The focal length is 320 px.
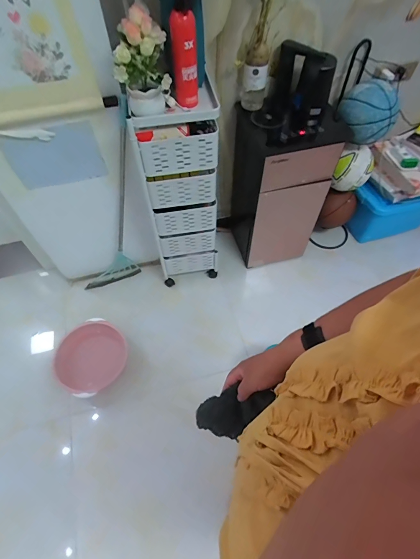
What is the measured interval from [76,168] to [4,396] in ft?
3.561

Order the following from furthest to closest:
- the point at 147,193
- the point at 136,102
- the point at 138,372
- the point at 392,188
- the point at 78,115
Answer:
the point at 392,188
the point at 138,372
the point at 147,193
the point at 78,115
the point at 136,102

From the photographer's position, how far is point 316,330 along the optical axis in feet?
1.616

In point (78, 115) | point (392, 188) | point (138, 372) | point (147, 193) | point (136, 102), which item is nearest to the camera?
point (136, 102)

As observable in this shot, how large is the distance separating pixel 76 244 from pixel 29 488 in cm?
105.0

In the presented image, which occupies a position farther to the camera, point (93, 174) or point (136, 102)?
point (93, 174)

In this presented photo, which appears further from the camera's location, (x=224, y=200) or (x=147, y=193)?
(x=224, y=200)

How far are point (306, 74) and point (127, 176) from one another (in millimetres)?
808

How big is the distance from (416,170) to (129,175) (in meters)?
1.348

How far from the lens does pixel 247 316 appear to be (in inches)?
64.91

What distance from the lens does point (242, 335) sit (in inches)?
62.73

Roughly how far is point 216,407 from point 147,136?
849 mm

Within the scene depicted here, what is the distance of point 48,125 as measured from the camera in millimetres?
1046

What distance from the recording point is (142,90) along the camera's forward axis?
0.903m

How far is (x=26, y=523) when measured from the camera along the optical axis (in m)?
1.260

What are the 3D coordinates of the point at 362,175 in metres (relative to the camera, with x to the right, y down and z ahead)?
(0.731, -0.498, 1.532)

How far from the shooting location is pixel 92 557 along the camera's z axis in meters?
1.181

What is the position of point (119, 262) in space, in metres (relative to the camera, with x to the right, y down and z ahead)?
(-0.477, -0.092, 1.692)

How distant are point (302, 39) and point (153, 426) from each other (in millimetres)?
1761

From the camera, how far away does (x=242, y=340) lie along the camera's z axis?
1582 mm

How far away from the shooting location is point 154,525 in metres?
1.207

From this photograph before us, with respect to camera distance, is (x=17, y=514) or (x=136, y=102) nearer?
(x=136, y=102)

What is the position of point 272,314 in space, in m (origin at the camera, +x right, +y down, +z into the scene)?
(0.318, 0.181, 1.637)
